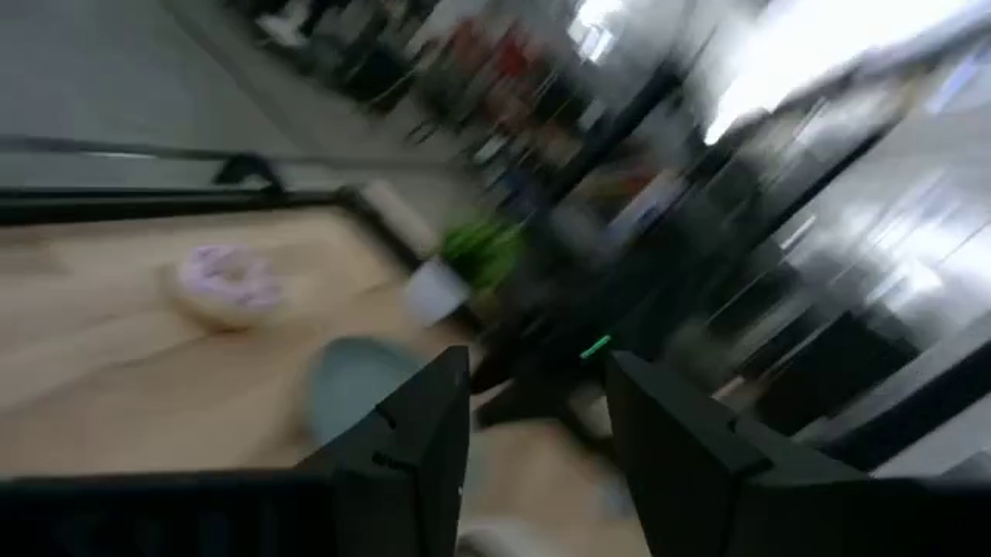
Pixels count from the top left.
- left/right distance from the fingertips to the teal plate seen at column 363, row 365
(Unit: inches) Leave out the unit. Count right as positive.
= -5.9
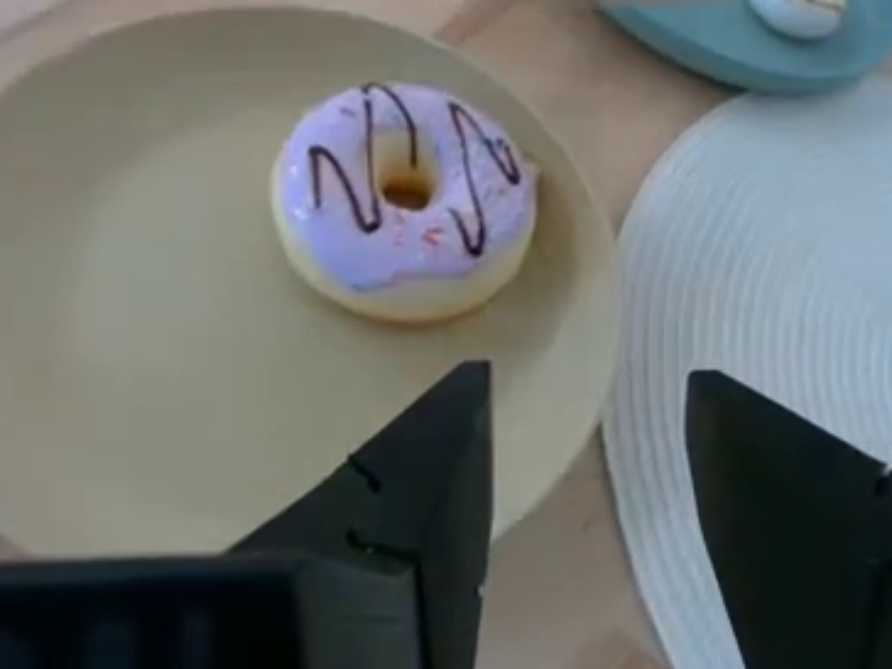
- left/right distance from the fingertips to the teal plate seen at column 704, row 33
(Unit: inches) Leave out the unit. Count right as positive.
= 2.8
